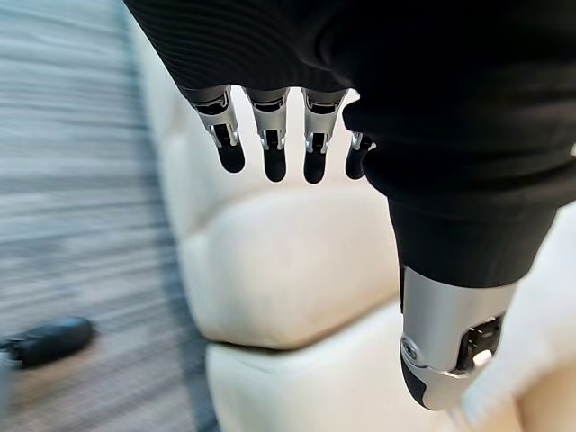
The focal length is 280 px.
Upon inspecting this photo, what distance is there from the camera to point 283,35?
0.07 m

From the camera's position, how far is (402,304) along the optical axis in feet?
0.26

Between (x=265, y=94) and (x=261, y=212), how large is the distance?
226 millimetres

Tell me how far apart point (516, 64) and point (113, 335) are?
664mm

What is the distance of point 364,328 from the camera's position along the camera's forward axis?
382 millimetres

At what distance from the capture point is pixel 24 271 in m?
0.49

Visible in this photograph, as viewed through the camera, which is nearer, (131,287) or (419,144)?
(419,144)

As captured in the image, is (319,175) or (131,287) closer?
(319,175)

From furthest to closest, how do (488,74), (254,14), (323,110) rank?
1. (323,110)
2. (254,14)
3. (488,74)

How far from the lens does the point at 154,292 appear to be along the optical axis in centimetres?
59.6

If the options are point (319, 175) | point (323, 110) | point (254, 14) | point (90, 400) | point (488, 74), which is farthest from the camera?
point (90, 400)

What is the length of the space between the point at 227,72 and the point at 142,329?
61.2 centimetres

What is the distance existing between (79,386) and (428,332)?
0.64 metres

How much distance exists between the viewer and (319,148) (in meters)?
0.17

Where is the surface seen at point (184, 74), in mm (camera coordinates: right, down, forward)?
(-34, -50, 89)

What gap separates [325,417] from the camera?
325mm

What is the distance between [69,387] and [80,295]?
15.6 cm

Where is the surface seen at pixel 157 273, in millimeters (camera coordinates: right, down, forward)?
(-294, 88, 607)

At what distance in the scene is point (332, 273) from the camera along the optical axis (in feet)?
1.18

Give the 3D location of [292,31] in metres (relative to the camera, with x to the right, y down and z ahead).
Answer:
(0.000, -0.043, 0.060)

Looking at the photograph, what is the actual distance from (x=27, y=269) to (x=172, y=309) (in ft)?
0.84

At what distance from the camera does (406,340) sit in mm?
77

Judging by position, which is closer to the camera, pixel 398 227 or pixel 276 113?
pixel 398 227
